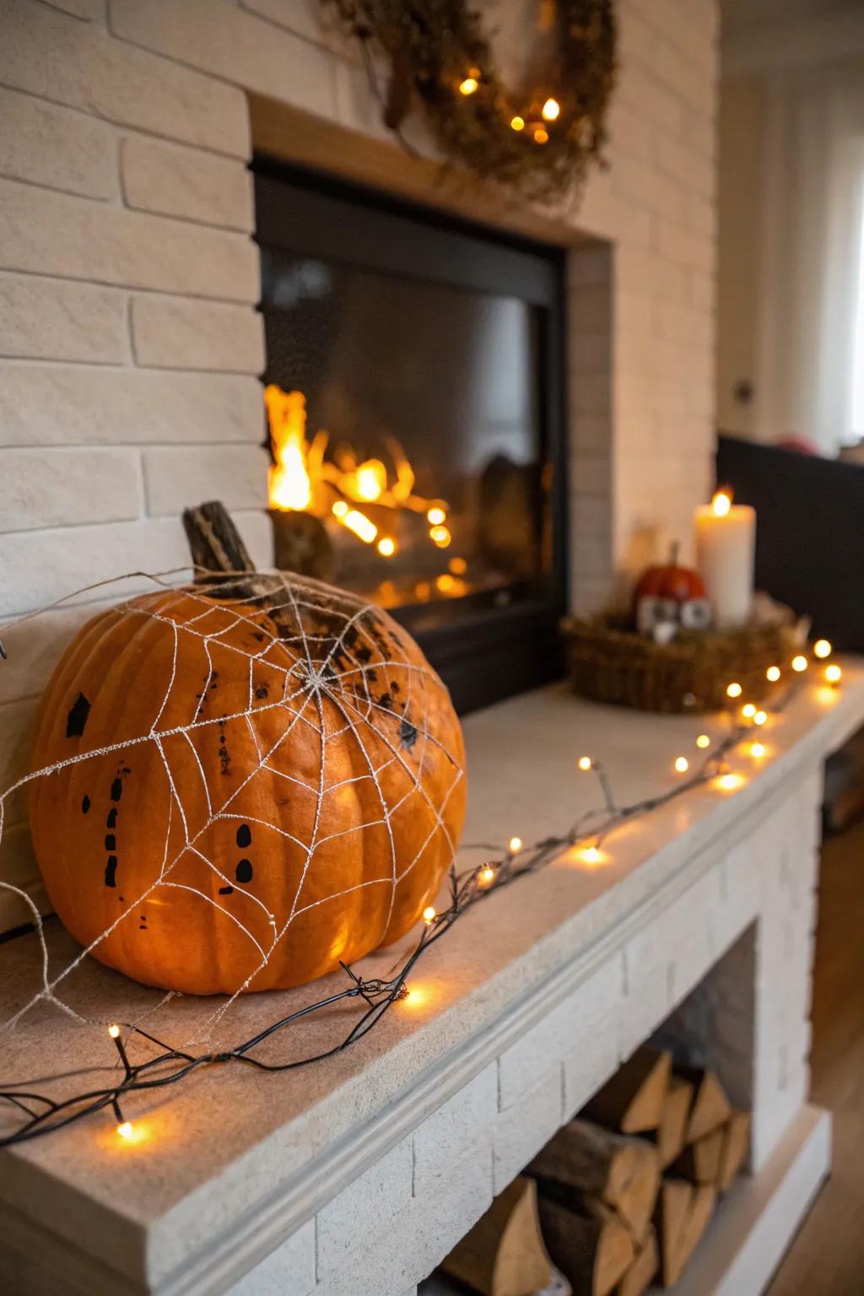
Checking: how far is the fireplace near (418, 418) from the black fireplace frame near (486, 267)? In meters, please.
Approximately 0.19 meters
Checking: how far is the orange pumpkin near (244, 785) from the white pillar candle near (727, 558)? In meters, please.
Approximately 0.94 meters
Checking: how far is the spot at pixel (457, 546) from the spot at pixel (446, 235)? In meters, please.
Approximately 0.36 meters
Checking: how far is the spot at pixel (54, 537) from the spot at pixel (564, 504)? In meters, please.
Approximately 0.88 meters
The orange pumpkin near (244, 785) is how far from the camera? In meters, please.
Approximately 1.06 meters
What's the distance from my viewpoint to the black fireplace frame? In meters, please.
Approximately 1.73 meters
